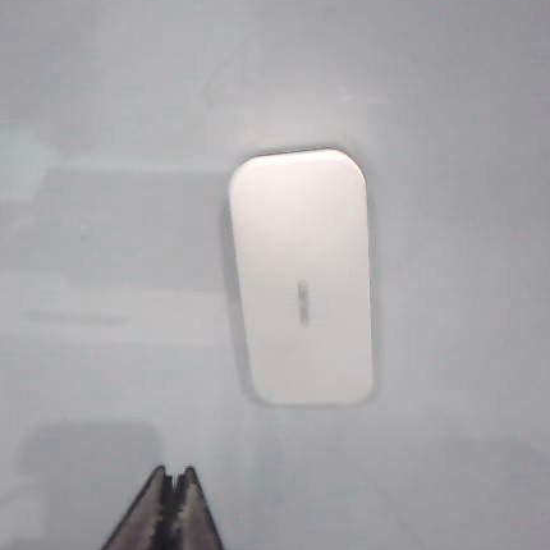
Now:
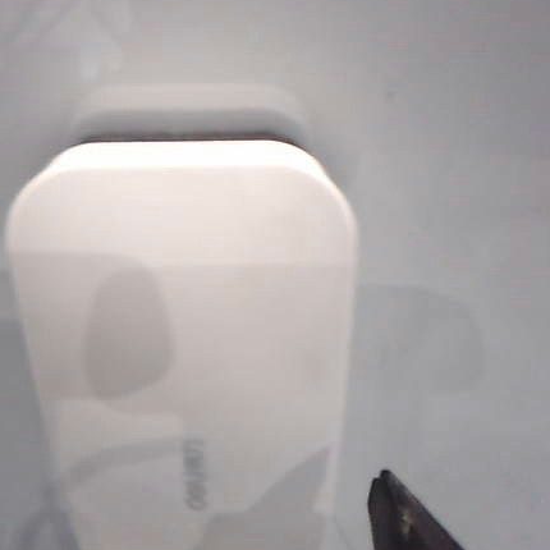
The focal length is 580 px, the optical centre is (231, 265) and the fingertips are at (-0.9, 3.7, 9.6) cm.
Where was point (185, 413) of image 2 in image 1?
[298, 268]
